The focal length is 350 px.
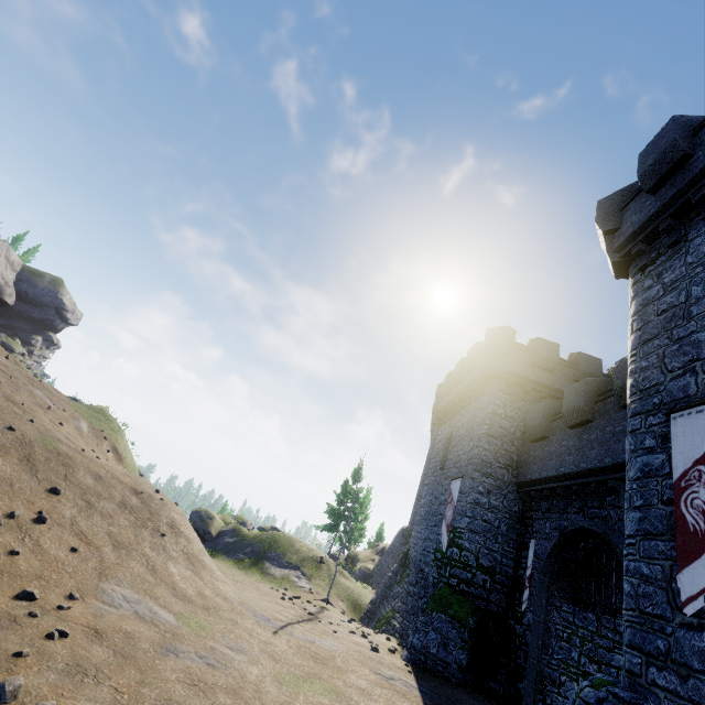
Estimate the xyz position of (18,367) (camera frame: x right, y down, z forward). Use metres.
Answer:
(-22.24, 0.99, 23.45)

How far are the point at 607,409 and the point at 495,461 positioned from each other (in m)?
6.65

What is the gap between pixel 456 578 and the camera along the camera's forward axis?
16.2m

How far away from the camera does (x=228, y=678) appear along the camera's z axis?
7.31m

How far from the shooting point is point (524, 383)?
66.6 ft

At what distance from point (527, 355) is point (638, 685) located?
16.5 meters

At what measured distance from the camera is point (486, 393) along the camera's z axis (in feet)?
68.4

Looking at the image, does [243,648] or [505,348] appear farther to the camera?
[505,348]

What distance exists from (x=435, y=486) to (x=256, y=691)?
60.9 ft

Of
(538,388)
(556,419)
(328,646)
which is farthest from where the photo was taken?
(538,388)

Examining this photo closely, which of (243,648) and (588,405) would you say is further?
(588,405)

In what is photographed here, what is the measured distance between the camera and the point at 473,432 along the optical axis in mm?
20609

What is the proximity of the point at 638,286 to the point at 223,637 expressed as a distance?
15.4m

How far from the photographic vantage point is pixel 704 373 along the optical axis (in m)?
7.52

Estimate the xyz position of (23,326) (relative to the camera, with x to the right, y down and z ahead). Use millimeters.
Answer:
(-64422, -5072, 69062)

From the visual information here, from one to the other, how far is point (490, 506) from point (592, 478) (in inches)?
231

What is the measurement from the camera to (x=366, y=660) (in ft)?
38.3

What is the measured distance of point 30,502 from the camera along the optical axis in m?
9.88

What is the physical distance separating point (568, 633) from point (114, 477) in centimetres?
1900

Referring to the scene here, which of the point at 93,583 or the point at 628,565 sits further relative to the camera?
the point at 93,583

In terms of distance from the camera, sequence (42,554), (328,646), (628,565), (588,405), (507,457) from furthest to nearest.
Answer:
(507,457) > (588,405) > (328,646) > (42,554) > (628,565)

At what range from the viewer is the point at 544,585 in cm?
1395

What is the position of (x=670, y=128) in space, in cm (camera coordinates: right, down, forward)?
(934, -659, 1036)
